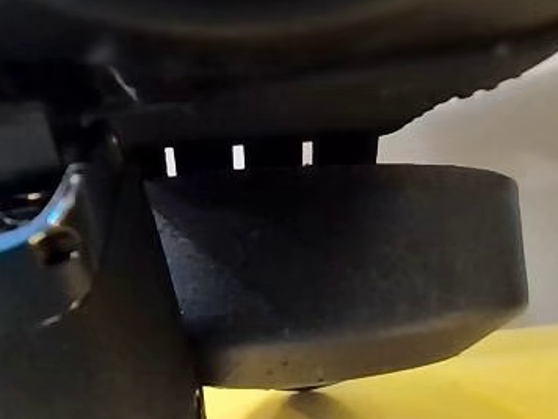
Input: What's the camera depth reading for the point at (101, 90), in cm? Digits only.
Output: 5.9
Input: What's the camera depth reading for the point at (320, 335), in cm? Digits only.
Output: 8.2
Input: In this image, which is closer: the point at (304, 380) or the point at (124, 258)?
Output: point at (124, 258)
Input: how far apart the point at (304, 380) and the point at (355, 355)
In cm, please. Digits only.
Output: 1.2
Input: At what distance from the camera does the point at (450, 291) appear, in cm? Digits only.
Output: 9.1
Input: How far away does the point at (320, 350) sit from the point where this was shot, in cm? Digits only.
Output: 8.3
